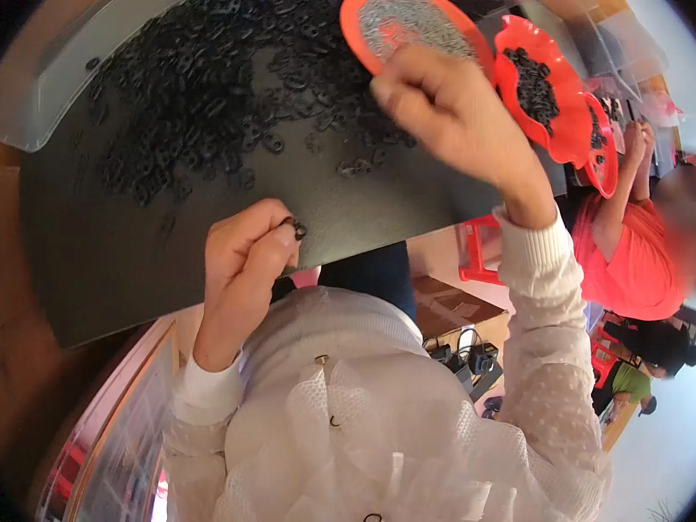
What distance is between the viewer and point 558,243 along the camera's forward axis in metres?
0.175

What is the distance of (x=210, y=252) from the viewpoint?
152 millimetres

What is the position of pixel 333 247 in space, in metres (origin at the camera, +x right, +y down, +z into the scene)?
(-0.013, -0.012, 0.249)

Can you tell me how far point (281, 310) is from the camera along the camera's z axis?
36.0 cm

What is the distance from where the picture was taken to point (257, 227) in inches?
6.19

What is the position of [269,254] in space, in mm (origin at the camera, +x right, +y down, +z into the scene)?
(-45, -4, 151)

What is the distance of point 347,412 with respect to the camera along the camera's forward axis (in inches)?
7.32

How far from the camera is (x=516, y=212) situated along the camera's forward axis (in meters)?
0.172

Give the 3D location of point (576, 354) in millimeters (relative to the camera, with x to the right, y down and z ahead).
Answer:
(225, 91, 178)

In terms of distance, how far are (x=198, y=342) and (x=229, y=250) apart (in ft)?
0.305

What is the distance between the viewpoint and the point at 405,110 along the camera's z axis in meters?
0.137

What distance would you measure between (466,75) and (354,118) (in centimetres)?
13.2

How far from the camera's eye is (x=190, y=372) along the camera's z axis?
0.189 m

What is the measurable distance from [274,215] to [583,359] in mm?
314

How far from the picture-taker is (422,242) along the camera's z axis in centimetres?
113.8

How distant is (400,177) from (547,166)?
0.898ft
